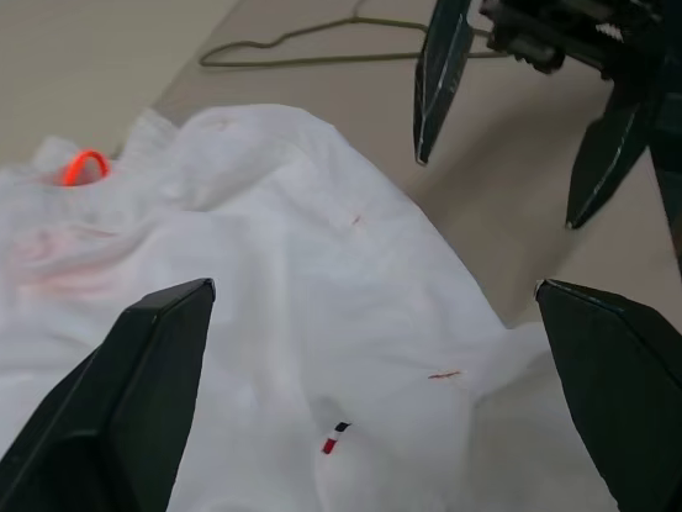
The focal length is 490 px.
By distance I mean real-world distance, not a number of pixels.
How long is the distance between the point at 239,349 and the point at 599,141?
177 mm

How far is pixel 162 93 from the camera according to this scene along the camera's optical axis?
0.441 meters

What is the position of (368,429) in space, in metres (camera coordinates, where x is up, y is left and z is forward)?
(-0.075, -0.012, 0.210)

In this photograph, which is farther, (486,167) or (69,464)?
(486,167)

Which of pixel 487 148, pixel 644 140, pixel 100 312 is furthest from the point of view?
pixel 487 148

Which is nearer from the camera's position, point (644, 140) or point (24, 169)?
point (644, 140)

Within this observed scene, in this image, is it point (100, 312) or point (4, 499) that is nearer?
point (4, 499)

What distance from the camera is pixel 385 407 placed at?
215 mm

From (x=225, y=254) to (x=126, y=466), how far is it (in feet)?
0.687

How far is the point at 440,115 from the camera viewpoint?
18.7cm

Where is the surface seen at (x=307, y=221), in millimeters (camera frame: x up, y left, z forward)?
(20, 19, 279)

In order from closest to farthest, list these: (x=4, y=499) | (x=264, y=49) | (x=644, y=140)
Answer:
(x=4, y=499), (x=644, y=140), (x=264, y=49)

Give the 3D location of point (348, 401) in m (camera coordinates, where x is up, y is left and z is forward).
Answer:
(-0.065, -0.003, 0.215)

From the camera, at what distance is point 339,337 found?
0.230m

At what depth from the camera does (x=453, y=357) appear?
0.754 feet

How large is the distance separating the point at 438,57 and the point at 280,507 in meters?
0.186

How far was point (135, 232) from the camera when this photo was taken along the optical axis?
0.299m

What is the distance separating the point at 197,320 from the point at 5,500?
46mm

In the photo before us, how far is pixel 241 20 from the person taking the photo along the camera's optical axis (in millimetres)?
526

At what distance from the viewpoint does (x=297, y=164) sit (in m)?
0.316

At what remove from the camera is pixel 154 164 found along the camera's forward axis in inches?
12.91

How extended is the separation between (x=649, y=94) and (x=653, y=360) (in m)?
0.156

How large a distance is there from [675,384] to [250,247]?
222mm
